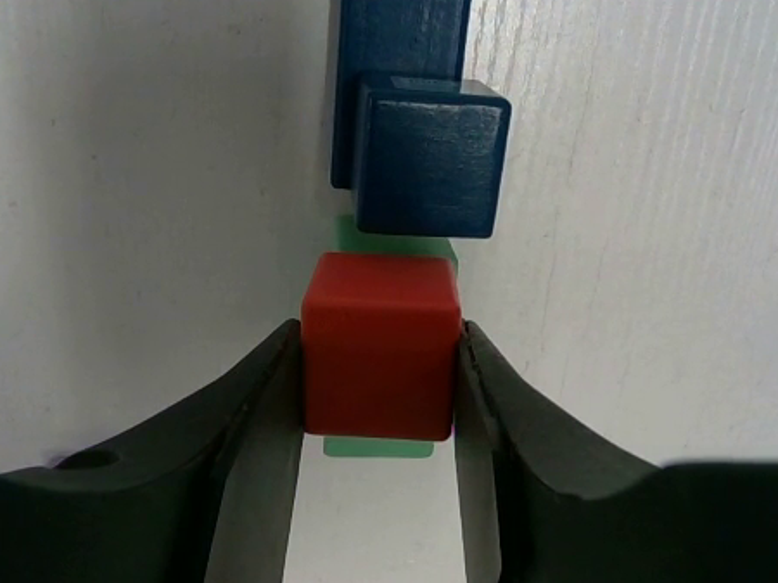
Select right or left: where are the gripper jaws relative to the blue block at (431, 137) in the photo?
(A) right (B) left
B
Down or up in the picture: which way must the blue block at (431, 137) go to end up at the red block at (381, 315)?
(A) up (B) down
B
